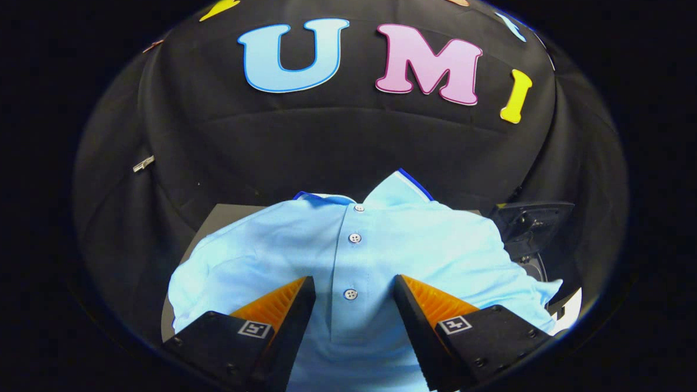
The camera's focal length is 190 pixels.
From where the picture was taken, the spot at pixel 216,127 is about 51.4 centimetres away.
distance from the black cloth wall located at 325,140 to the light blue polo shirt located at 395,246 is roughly 51.5 centimetres
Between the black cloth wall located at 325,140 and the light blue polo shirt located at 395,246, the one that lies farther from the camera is the black cloth wall.
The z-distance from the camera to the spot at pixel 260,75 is 41.6 centimetres.
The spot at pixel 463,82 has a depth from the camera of 43.3 centimetres.
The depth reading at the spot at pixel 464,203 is 79.6 centimetres.
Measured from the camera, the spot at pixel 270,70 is 40.9 centimetres away.
